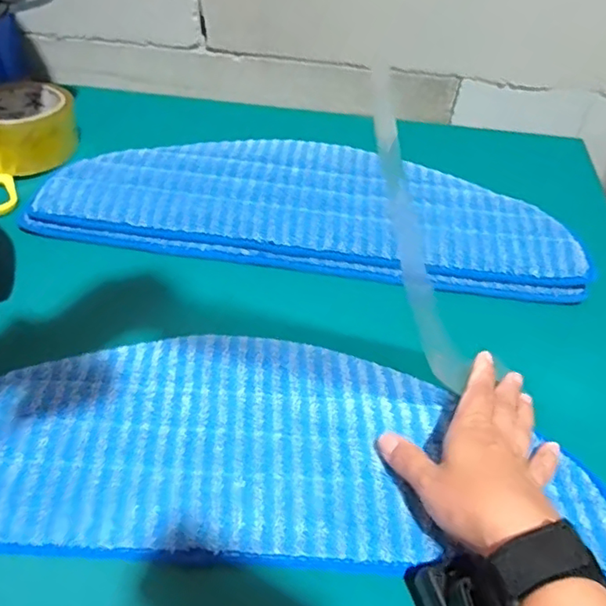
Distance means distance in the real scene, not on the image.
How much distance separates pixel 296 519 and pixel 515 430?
0.16 m

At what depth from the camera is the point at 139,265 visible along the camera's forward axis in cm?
50.8

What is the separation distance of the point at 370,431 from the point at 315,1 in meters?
0.47

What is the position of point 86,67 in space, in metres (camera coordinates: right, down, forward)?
(-0.262, -0.284, 0.683)

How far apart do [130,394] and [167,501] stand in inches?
3.38

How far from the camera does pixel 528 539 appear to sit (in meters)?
0.28

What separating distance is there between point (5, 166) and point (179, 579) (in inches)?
17.60

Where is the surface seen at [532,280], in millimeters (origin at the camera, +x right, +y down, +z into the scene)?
(203, -20, 511)

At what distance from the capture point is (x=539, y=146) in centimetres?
69.1

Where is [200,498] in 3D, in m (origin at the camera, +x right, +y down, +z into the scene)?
(-0.066, 0.124, 0.364)

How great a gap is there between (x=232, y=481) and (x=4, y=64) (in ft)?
1.76

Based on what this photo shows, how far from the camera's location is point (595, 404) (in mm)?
498

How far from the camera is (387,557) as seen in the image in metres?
0.35

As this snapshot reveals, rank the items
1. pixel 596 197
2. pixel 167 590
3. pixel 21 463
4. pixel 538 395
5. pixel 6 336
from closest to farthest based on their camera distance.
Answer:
1. pixel 167 590
2. pixel 21 463
3. pixel 6 336
4. pixel 538 395
5. pixel 596 197

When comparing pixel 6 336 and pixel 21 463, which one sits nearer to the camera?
pixel 21 463

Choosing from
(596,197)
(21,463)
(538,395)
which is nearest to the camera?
(21,463)

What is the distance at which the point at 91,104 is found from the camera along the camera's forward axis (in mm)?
709

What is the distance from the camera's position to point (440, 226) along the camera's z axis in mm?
538

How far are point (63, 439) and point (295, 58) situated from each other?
0.50 meters

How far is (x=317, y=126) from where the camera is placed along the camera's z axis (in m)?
0.72

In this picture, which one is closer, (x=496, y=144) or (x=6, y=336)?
(x=6, y=336)

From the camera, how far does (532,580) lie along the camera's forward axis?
0.894 feet

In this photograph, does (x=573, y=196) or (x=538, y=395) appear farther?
(x=573, y=196)
